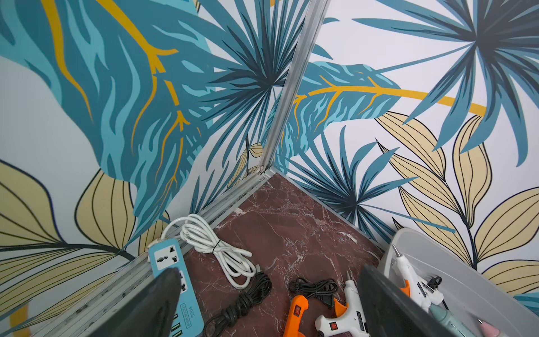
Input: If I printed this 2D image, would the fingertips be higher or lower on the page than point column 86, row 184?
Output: Lower
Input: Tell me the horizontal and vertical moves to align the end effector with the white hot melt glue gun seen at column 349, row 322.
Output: Right 6.1 inches / down 12.7 inches
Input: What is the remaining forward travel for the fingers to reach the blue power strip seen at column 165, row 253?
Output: About 7.0 inches
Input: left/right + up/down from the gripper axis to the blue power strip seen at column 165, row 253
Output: Left 7.4 inches / down 7.7 inches
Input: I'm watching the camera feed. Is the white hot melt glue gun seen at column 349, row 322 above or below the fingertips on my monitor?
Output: Below
